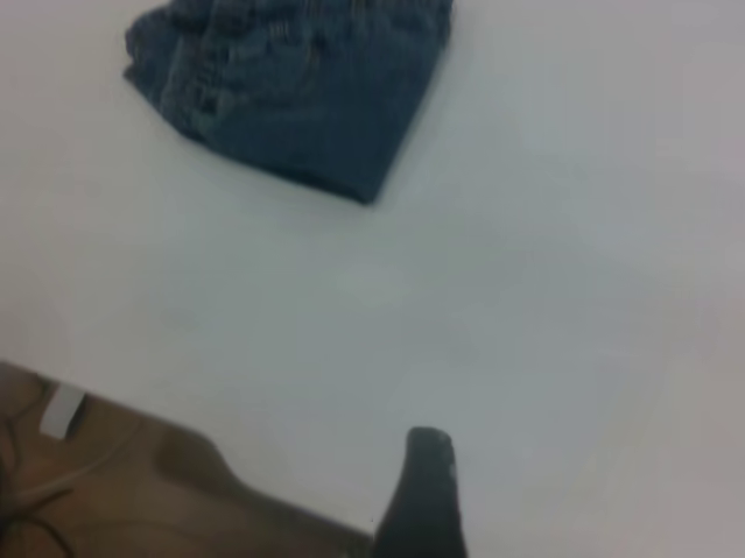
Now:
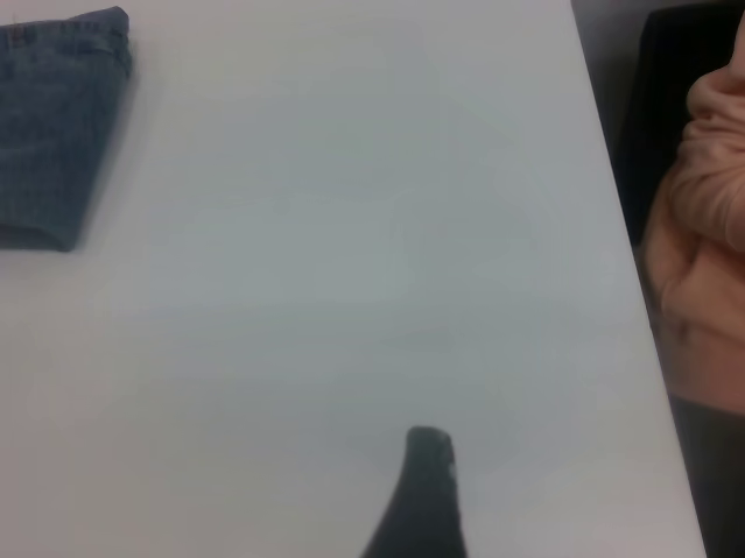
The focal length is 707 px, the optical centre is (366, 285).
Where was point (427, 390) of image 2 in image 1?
[642, 420]
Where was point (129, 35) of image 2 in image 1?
[452, 7]
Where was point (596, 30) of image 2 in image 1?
out of view
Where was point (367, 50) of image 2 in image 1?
[677, 61]
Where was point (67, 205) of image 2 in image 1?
[374, 169]
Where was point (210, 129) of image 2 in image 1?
[506, 118]
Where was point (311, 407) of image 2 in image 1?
[537, 402]
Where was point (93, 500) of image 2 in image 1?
[356, 422]
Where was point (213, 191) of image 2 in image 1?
[496, 181]
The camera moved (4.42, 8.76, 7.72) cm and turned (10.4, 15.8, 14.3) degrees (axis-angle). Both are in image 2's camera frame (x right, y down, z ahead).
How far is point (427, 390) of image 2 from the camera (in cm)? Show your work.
In image 1: (642, 420)
Lens distortion: small
Without the rotation = (642, 420) rotated by (-10.4, -15.8, -14.3) degrees = (482, 495)
Shift in y = 495 - 390 = 105 px
Pixels from centre = 495 - 285 = 210 px
Depth = (focal length * move down - pixels from centre * move ahead) / shift = (707 * 8.76 - 210 * 7.72) / 105 = (6193.32 - 1621.2) / 105 = 4572.12 / 105 = 43.5 cm
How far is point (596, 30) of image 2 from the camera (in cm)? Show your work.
In image 1: out of view, so can't triangulate
Depth by eye ~ 90.5 cm
